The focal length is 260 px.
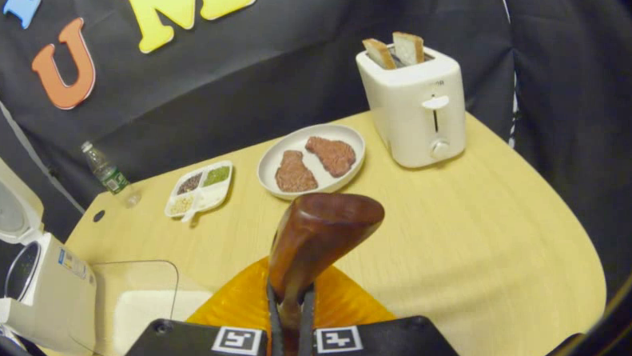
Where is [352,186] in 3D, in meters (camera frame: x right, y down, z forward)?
(0.058, 0.016, 0.400)

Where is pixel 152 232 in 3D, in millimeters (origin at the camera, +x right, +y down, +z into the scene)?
(-336, 138, 444)

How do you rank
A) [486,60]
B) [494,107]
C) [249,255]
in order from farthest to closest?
[494,107]
[486,60]
[249,255]

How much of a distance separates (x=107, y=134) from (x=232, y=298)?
0.83 meters

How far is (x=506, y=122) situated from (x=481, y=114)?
14.6 centimetres

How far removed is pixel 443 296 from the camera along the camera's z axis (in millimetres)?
218

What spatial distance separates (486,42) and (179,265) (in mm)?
981

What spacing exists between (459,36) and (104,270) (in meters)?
1.10

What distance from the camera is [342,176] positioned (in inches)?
16.32

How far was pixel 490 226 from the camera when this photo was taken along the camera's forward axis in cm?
25.8

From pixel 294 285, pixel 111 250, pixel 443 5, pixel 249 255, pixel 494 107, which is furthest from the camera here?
pixel 494 107

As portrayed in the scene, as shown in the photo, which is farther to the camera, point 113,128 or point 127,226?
point 113,128

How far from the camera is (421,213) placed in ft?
1.04

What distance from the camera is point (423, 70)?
282mm

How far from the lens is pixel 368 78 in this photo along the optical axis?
0.36 meters

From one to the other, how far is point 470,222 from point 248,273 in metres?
0.28

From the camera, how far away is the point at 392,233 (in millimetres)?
309

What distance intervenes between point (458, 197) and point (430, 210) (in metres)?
0.05

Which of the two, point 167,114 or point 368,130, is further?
point 167,114

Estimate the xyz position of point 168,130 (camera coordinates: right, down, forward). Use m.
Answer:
(-0.421, -0.151, 0.635)

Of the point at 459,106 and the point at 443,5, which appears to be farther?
the point at 443,5

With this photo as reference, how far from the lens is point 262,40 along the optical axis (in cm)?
52.6

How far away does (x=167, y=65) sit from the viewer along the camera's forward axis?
52.8 cm
